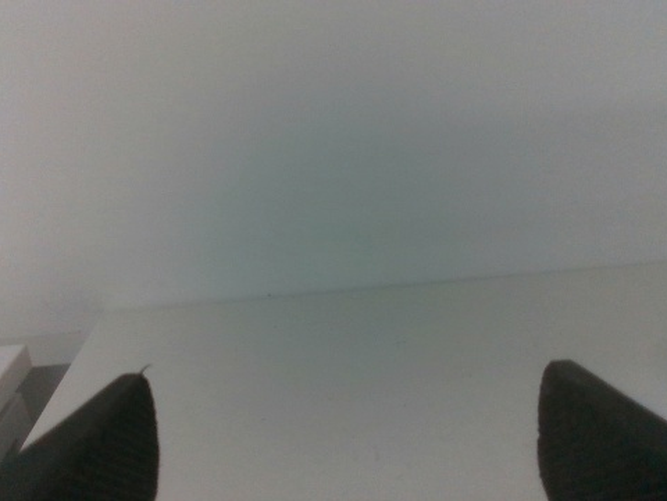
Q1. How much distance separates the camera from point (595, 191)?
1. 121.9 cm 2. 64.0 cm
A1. 2. 64.0 cm

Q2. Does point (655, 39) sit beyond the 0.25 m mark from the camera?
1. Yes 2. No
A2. 1. Yes

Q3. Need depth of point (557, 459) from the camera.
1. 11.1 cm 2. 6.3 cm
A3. 1. 11.1 cm

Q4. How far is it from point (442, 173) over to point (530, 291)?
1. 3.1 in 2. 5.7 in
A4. 2. 5.7 in

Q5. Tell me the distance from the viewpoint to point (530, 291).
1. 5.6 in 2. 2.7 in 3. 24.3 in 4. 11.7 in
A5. 3. 24.3 in

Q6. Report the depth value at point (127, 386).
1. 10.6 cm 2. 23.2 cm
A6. 1. 10.6 cm

